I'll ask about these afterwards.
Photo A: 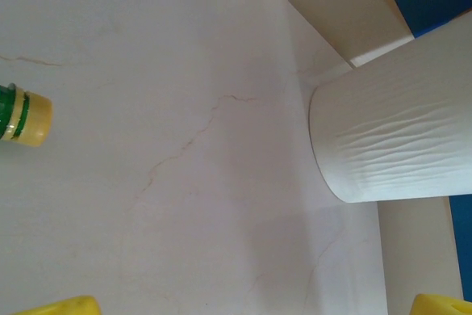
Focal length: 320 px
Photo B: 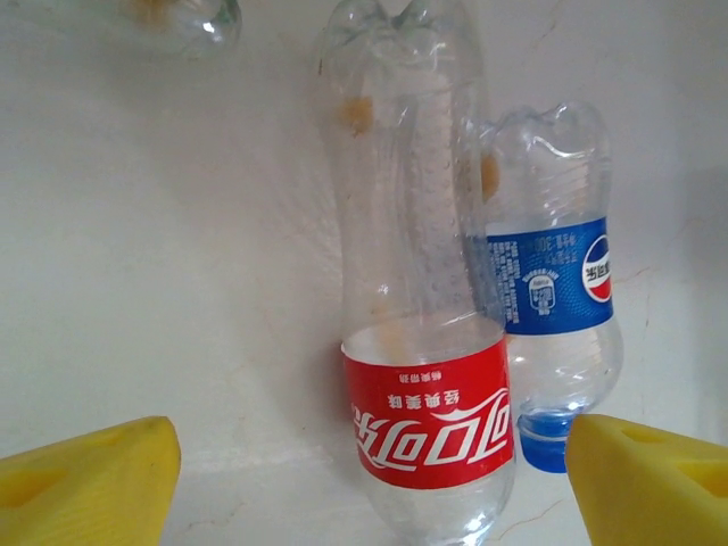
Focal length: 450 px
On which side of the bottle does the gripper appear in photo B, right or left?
left
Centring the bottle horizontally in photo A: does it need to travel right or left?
right
